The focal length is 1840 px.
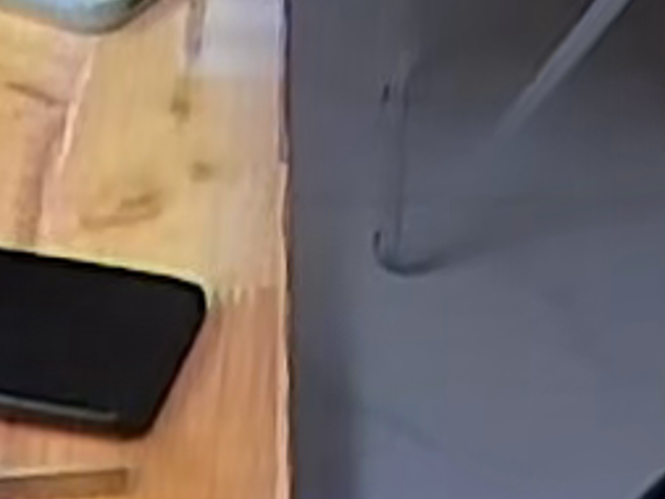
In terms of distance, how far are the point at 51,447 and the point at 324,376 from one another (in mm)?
1116

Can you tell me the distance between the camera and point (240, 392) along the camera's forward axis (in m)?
0.490

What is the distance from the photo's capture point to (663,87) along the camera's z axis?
5.013 ft

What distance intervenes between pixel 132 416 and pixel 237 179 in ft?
0.398

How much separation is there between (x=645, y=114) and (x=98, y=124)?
101.1cm

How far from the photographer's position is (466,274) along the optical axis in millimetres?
1562

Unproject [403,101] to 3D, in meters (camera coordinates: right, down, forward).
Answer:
(0.073, -0.151, 1.885)

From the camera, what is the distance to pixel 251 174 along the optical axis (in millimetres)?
573

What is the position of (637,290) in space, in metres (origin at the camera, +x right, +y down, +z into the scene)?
(0.266, 0.036, 1.596)

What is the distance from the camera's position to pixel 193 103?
1.988 ft

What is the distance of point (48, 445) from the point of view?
18.17 inches

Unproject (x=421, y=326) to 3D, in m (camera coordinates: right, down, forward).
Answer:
(0.077, 0.067, 1.585)

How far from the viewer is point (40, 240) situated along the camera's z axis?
1.746ft

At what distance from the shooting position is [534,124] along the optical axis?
60.69 inches

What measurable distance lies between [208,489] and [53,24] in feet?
0.768

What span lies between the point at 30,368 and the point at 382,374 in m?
1.109

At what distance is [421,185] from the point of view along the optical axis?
66.08 inches
